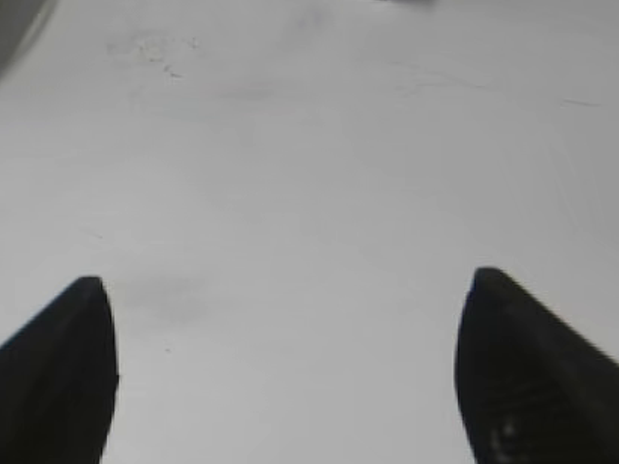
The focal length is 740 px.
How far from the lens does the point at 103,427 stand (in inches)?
4.47

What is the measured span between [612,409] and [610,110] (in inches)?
16.79

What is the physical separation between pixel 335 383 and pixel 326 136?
0.528 feet

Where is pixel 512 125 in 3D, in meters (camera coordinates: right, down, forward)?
(0.126, -0.066, 0.458)

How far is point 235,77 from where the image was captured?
1.584 ft

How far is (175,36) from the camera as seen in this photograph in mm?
507

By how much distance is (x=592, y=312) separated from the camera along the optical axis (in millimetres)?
382

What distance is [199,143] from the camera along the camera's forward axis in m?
0.448

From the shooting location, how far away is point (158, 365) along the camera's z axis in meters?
0.363

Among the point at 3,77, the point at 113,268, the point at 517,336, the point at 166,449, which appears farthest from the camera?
the point at 3,77

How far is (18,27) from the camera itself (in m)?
0.512

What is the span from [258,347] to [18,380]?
284 millimetres

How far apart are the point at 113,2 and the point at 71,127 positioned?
12.6cm

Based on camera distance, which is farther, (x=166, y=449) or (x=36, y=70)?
(x=36, y=70)

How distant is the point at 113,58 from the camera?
495 mm

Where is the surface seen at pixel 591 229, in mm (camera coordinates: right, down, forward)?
(155, -2, 412)

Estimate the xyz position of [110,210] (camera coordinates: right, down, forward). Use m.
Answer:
(-0.113, -0.012, 0.418)

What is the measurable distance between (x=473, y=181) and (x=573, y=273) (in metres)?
0.076

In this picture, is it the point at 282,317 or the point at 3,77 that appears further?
the point at 3,77

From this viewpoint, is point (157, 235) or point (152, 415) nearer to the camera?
point (152, 415)

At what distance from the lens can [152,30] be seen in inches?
20.15

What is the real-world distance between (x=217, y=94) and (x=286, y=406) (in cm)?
21.5

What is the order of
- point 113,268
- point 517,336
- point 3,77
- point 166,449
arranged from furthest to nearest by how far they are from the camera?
point 3,77, point 113,268, point 166,449, point 517,336
